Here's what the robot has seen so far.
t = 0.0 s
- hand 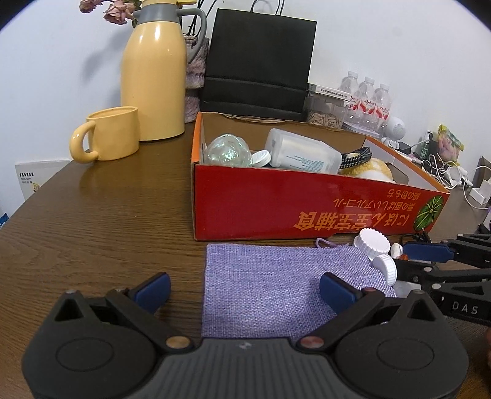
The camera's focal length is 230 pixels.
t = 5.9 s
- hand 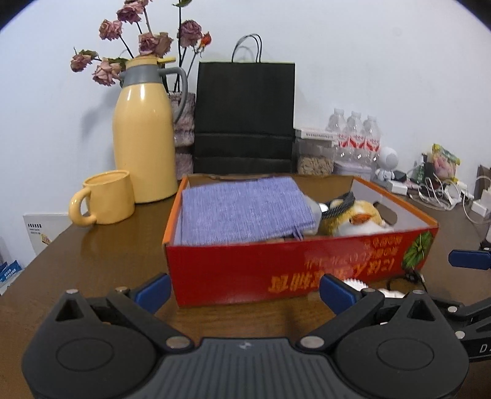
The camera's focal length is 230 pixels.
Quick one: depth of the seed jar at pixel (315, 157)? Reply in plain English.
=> 572 mm.
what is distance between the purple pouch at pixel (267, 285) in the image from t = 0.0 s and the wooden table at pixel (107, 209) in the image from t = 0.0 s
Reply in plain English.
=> Looks like 186 mm.
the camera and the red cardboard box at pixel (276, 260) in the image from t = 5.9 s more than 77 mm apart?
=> yes
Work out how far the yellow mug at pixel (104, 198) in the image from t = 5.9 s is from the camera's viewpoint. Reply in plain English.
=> 335 mm.
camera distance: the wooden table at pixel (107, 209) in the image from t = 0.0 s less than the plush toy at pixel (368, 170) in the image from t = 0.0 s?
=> yes
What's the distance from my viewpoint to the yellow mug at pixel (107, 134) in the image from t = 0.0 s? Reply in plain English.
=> It's 293 mm away.
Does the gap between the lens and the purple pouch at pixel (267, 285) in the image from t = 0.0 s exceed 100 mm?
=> yes
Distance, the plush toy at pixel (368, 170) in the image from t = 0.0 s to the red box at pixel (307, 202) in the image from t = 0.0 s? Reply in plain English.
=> approx 150 mm
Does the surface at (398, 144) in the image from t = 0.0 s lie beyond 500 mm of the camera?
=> yes
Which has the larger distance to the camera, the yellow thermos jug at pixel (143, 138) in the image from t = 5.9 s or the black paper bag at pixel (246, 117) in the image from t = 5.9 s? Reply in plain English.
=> Farther: the black paper bag
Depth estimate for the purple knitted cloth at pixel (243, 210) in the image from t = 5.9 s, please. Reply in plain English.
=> Maybe 247 mm.
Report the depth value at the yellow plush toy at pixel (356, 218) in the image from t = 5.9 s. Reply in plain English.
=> The yellow plush toy at pixel (356, 218) in the image from t = 5.9 s sits about 265 mm away.
